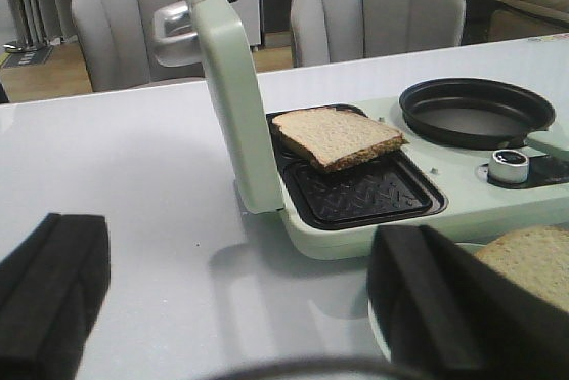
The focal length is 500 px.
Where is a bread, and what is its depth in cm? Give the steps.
Pixel: (336, 139)
Opposite edges: (286, 145), (391, 128)
Apparent size = √((391 - 286)² + (145 - 128)²) = 106 px
True size ≈ 11.7 cm
Depth = focal length · true size / apparent size = 500 · 11.7 / 106 = 55.2 cm
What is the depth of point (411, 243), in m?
0.099
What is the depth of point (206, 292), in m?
0.458
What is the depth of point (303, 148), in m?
0.534
